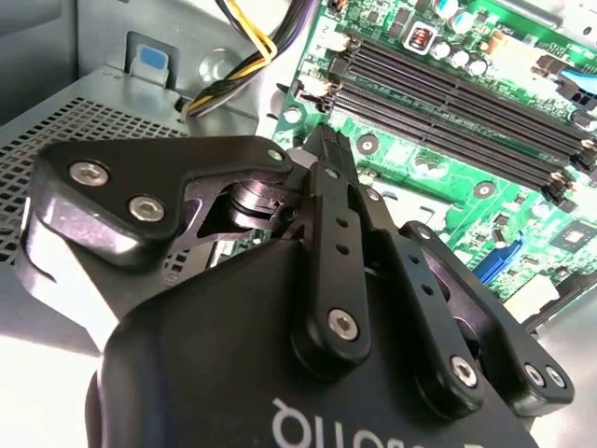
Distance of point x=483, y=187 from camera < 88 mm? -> nope
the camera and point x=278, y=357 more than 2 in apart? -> yep
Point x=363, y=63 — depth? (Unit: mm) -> 167
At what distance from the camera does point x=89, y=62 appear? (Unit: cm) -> 18.9
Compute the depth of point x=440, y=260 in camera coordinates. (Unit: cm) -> 11.9
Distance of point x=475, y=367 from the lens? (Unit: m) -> 0.076
